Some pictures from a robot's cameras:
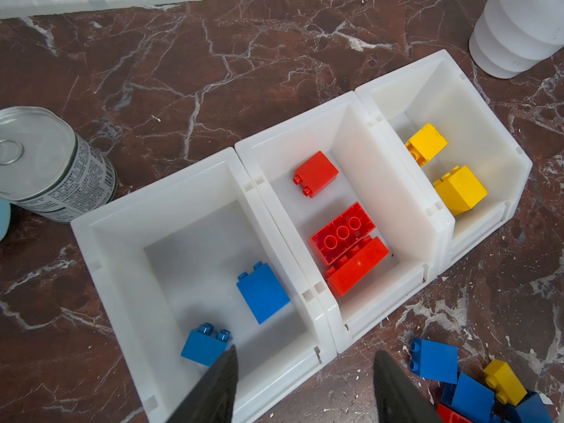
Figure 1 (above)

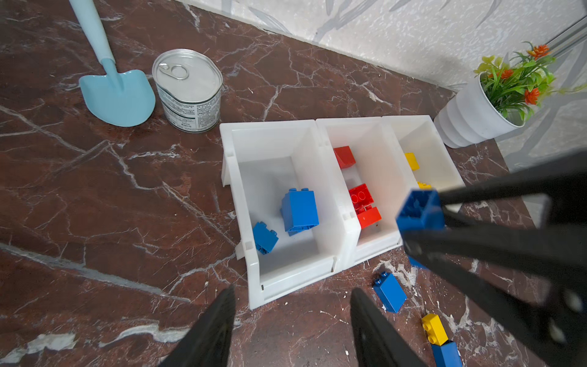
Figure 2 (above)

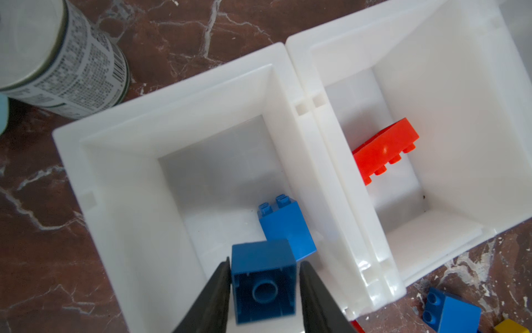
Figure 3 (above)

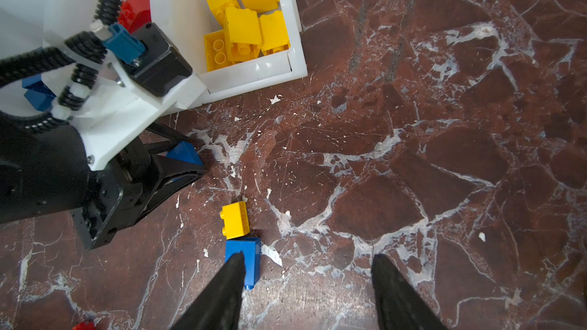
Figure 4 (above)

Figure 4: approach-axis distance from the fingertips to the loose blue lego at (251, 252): 8.6 cm
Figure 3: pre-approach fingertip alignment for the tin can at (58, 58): Left: 11.9 cm; up: 9.1 cm
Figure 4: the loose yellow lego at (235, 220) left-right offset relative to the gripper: Left: 6.9 cm
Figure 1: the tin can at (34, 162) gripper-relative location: Left: 21.0 cm; up: 3.9 cm; forward: 13.6 cm
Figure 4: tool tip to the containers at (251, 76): 18.1 cm
